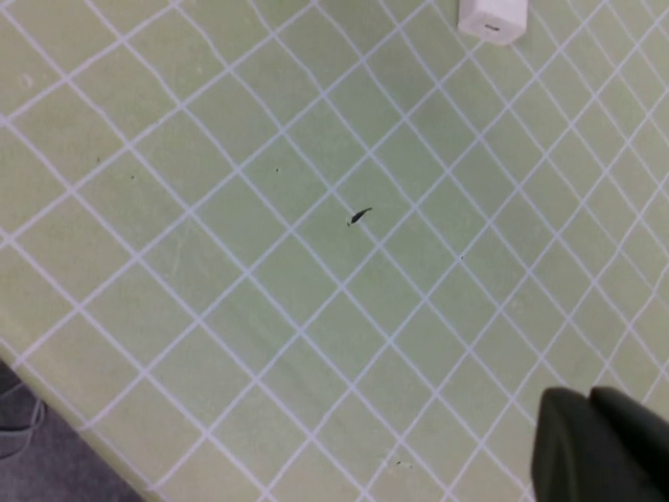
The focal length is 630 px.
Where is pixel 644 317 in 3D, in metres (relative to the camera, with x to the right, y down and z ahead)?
(0.257, 0.043, 0.526)

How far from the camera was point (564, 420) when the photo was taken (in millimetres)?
102

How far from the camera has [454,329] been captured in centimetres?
44.2

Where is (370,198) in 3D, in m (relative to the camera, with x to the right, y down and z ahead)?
(0.026, -0.045, 0.426)

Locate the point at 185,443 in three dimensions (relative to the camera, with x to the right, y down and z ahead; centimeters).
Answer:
(-8.2, 10.0, 35.4)

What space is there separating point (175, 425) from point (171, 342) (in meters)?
0.045

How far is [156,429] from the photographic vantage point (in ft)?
1.143

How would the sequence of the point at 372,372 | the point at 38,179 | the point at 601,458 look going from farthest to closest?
1. the point at 372,372
2. the point at 38,179
3. the point at 601,458

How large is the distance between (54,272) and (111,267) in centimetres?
2.8

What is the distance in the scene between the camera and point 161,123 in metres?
0.370

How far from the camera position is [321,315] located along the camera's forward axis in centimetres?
39.9

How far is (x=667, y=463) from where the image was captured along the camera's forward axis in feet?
0.294

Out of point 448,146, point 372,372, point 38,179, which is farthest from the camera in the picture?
point 448,146

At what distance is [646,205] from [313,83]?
0.318 meters

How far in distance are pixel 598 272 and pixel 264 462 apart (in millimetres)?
308

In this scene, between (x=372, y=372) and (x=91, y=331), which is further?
(x=372, y=372)

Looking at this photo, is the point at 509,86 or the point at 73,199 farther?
the point at 509,86

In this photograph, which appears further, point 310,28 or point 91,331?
point 310,28

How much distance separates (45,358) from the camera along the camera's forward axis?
330mm

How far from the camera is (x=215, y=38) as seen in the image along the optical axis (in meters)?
0.392

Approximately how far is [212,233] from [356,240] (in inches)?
3.80

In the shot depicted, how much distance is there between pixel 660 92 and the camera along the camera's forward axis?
58.1 centimetres

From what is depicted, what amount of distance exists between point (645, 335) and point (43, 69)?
0.478 metres
